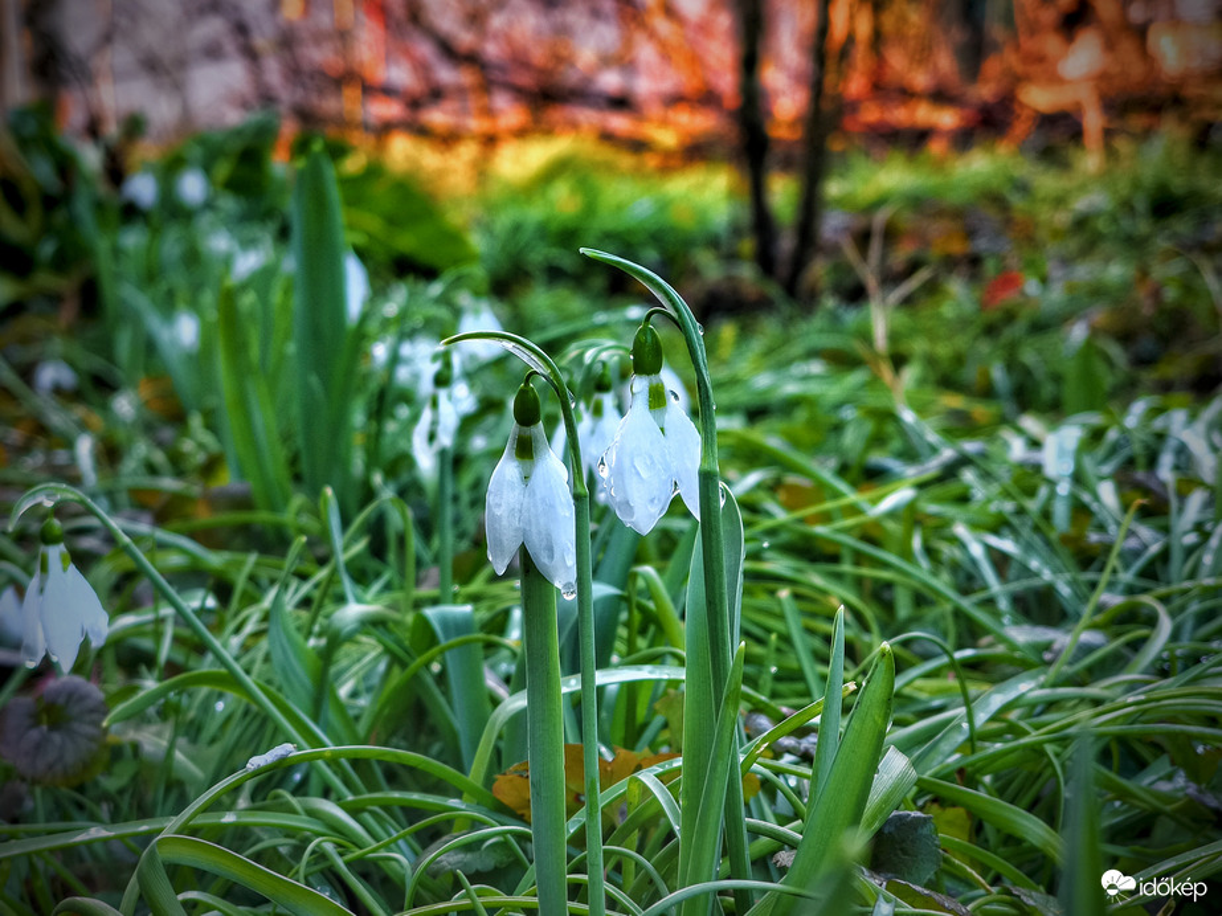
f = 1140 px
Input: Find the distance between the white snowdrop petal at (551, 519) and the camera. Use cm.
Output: Around 15.4 cm.
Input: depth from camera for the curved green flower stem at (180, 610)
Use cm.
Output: Around 20.6 cm.
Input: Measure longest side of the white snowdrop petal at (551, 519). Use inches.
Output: Around 0.9 in.
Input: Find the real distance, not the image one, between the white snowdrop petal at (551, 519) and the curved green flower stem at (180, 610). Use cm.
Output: Around 8.9 cm.
